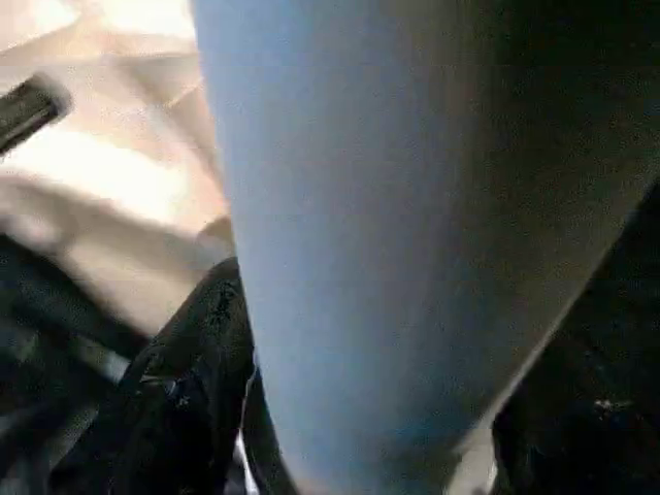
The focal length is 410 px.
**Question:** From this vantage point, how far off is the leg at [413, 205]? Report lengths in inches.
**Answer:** 1.8 inches or so.

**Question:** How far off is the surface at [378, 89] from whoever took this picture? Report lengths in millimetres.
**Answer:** 39 millimetres from the camera.

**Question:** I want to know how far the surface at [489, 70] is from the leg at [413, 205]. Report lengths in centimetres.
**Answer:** Around 1.5 centimetres.

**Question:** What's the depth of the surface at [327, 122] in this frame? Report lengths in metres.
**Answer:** About 0.042 metres from the camera.

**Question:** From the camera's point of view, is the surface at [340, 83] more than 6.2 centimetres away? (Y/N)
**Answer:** N

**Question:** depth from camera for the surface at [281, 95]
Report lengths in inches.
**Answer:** Roughly 1.7 inches.

